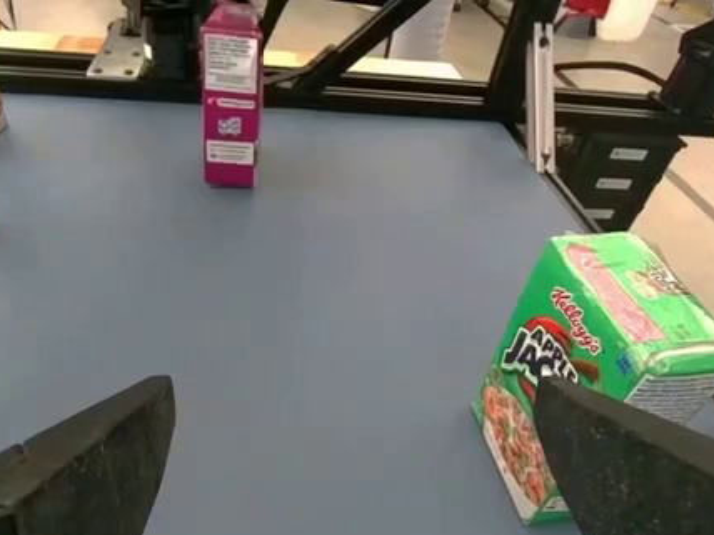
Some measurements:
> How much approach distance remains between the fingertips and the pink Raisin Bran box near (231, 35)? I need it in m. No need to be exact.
approximately 0.31 metres
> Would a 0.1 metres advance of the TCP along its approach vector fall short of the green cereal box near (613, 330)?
nope
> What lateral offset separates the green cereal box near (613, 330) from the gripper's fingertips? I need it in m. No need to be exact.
0.10 metres to the right
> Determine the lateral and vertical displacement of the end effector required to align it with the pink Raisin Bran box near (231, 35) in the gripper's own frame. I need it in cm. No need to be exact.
6 centimetres to the left and 10 centimetres up
